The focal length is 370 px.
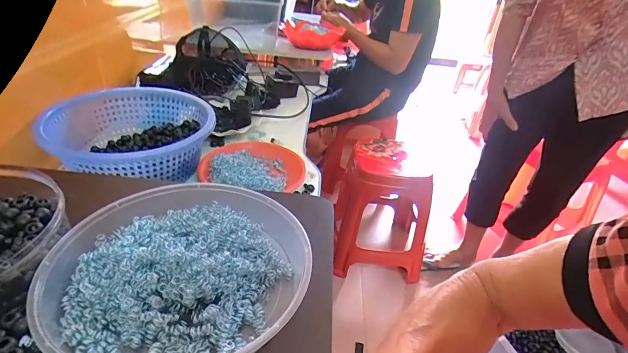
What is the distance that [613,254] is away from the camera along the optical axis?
241 millimetres

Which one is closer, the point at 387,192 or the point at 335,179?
the point at 387,192

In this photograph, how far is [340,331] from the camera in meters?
1.379

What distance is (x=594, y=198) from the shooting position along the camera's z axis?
1.416 m

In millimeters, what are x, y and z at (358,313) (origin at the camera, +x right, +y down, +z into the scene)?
(169, 518, 1391)

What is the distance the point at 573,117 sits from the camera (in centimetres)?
102.6

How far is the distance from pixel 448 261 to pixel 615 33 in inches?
36.48

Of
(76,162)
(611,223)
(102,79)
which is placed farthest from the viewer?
(102,79)

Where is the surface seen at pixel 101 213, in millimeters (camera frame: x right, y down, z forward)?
(-225, 39, 389)

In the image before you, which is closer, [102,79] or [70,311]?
[70,311]

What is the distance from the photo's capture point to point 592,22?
78.7cm

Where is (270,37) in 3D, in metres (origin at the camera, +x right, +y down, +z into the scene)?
(-0.175, -0.555, 1.470)

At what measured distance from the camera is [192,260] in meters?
0.342

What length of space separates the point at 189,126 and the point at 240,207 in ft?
1.152

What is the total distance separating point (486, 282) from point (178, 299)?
275 mm

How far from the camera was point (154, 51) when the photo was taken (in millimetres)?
1184

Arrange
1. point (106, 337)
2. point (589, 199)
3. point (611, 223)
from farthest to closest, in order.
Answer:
1. point (589, 199)
2. point (106, 337)
3. point (611, 223)

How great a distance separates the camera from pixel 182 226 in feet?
1.325

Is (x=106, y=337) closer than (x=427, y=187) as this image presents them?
Yes

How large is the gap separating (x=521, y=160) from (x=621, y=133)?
0.807 feet

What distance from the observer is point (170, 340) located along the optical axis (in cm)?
29.9

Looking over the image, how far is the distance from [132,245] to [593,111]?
1.068 meters

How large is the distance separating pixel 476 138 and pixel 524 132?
1.345 m
